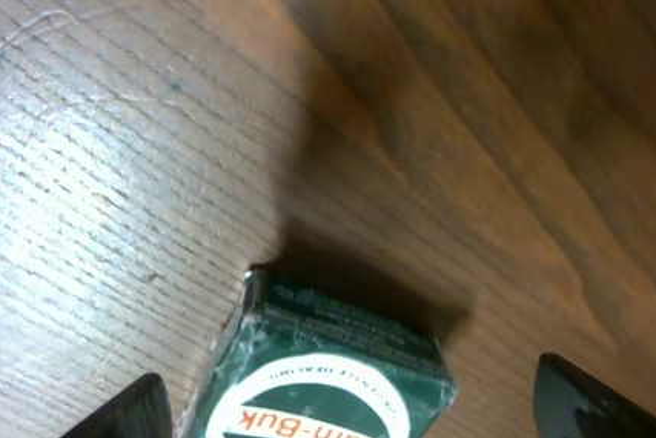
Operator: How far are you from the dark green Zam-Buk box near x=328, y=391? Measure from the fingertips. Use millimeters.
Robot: 32 millimeters
